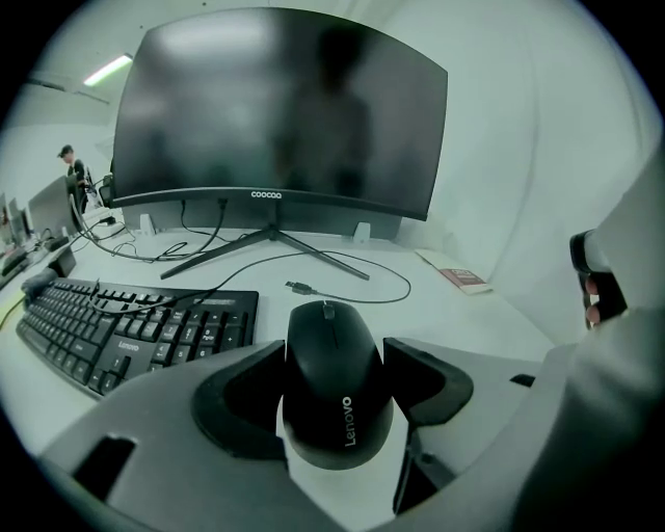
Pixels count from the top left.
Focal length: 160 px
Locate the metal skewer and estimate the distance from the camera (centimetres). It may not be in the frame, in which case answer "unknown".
unknown
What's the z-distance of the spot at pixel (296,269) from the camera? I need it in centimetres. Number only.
24.4
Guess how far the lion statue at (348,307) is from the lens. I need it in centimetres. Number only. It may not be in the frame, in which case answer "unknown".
unknown
